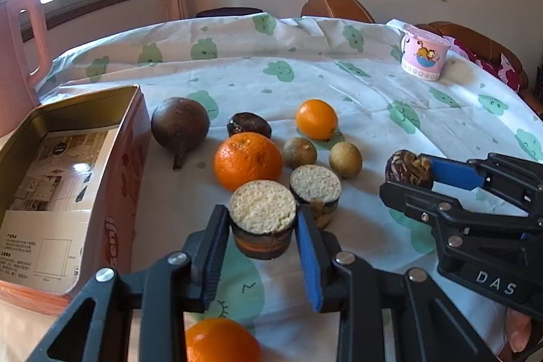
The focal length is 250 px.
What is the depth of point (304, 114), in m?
0.213
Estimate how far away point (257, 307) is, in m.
0.110
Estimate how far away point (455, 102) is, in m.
0.313
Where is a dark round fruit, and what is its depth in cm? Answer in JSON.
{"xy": [243, 122], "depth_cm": 20.1}
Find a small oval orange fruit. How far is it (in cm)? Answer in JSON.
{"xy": [316, 119], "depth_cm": 20.9}
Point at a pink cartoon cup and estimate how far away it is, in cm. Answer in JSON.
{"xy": [423, 48], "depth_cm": 34.8}
